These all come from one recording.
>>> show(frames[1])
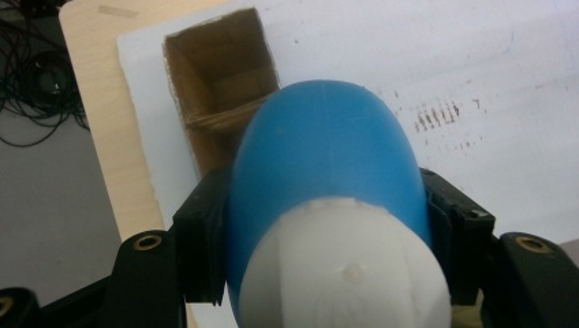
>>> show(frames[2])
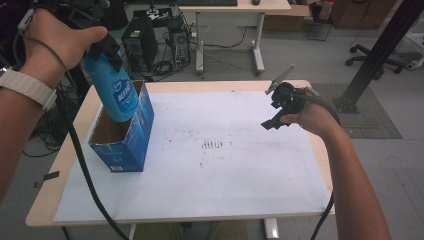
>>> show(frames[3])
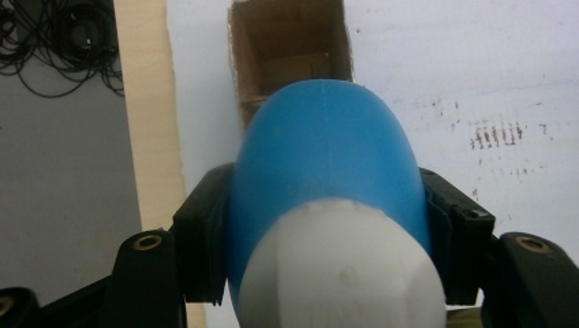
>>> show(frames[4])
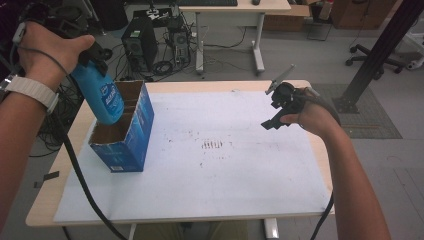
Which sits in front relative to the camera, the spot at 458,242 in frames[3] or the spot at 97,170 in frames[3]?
The spot at 458,242 in frames[3]
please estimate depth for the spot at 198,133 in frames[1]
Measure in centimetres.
Around 32.5 centimeters
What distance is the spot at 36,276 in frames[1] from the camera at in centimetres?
Around 116.7 centimeters
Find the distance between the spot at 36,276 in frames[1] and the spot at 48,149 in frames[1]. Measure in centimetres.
Around 50.7 centimeters
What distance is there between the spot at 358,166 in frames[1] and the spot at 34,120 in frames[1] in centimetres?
Around 151.6 centimeters
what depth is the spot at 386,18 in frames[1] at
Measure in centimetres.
Around 45.7 centimeters
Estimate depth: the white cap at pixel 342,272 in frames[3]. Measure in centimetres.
Around 5.3 centimeters
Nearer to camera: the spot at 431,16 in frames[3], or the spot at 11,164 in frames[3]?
The spot at 431,16 in frames[3]
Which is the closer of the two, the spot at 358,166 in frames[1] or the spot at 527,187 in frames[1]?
The spot at 358,166 in frames[1]
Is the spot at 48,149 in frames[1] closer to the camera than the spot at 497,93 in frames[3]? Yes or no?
No
